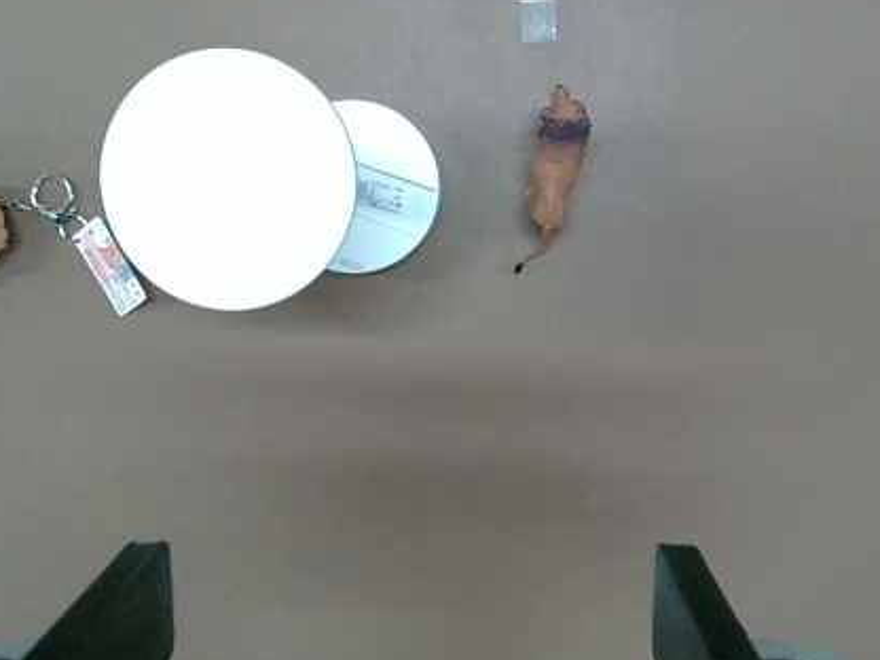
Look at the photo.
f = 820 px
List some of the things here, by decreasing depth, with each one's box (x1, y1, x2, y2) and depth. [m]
brown toy animal: [514, 85, 592, 273], 0.522 m
white round lamp: [99, 49, 438, 311], 0.365 m

